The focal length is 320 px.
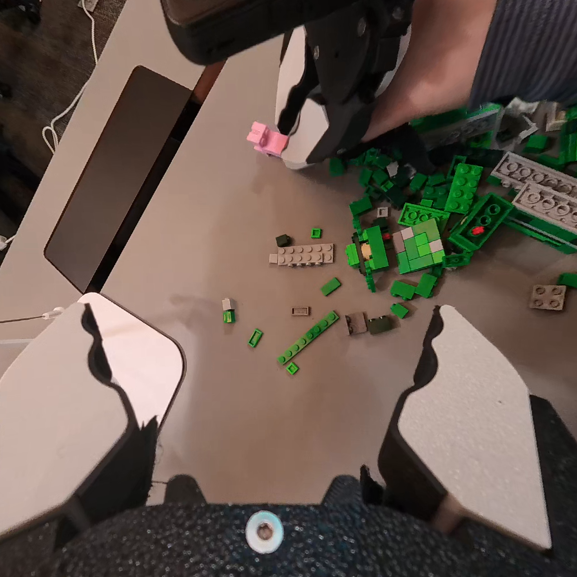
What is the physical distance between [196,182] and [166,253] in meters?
0.078

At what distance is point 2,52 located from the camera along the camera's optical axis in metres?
1.658

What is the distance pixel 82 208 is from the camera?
36.7 cm

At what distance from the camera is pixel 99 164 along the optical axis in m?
0.367

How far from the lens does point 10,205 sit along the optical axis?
1.490m

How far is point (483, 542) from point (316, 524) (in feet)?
0.093

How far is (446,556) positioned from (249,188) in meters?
0.297

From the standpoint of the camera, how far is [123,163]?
35.5 centimetres

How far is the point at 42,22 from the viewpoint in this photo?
158.0 cm

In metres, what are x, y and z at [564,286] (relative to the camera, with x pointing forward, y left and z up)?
(0.217, -0.171, -0.001)

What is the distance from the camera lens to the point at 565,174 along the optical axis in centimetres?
21.8

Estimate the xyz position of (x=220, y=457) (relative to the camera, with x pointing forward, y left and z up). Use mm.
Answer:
(277, 66, -158)

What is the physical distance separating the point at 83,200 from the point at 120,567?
16.70 inches

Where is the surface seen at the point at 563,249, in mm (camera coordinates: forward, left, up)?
(223, -174, 23)

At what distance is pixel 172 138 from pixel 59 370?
1.081 feet

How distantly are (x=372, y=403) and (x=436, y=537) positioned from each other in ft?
0.689

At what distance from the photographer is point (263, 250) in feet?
0.957

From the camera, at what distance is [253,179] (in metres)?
0.304
